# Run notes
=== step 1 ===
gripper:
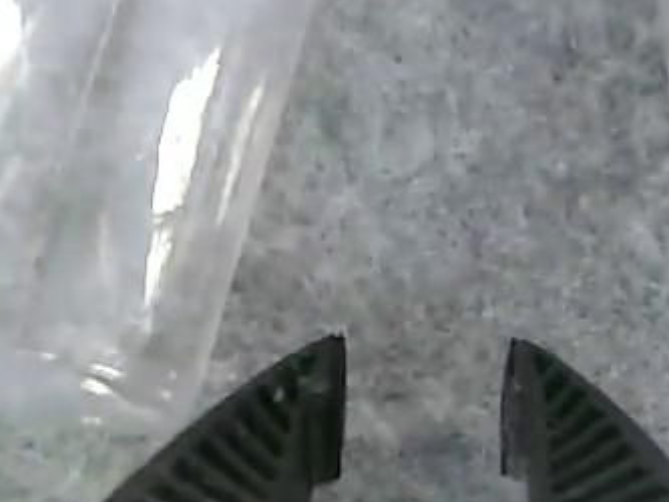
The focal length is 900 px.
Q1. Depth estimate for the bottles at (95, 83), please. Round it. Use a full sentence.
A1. The z-distance from the camera to the bottles at (95, 83) is 13 cm.

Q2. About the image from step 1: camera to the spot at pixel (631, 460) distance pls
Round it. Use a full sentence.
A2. Relative to the camera, the spot at pixel (631, 460) sits at a depth of 10 cm.

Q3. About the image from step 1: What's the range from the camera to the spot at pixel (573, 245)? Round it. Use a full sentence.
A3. The range from the camera to the spot at pixel (573, 245) is 14 cm.

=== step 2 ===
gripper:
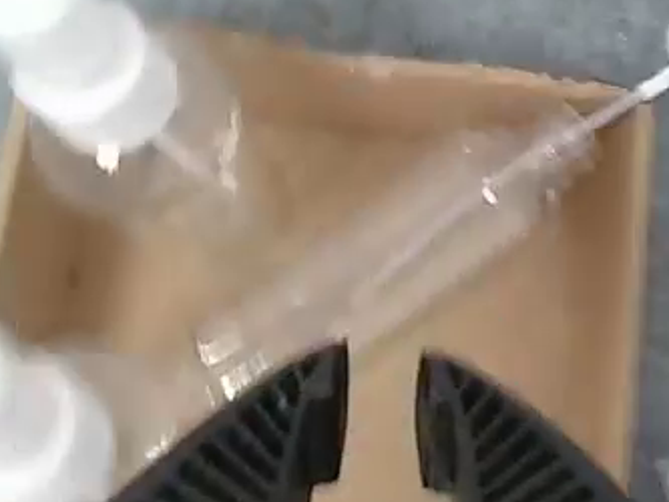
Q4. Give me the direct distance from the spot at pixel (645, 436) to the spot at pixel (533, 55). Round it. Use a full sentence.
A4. The real-world distance between the spot at pixel (645, 436) and the spot at pixel (533, 55) is approximately 13 cm.

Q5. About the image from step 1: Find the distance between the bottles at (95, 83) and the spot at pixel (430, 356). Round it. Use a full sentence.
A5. The Euclidean distance from the bottles at (95, 83) to the spot at pixel (430, 356) measures 6 cm.

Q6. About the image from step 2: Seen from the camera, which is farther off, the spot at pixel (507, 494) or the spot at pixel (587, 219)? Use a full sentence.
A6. Of the spot at pixel (507, 494) and the spot at pixel (587, 219), the one with the larger depth is the spot at pixel (587, 219).

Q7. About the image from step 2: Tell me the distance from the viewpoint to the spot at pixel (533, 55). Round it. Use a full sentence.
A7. From where the picture was taken, the spot at pixel (533, 55) is about 29 cm away.

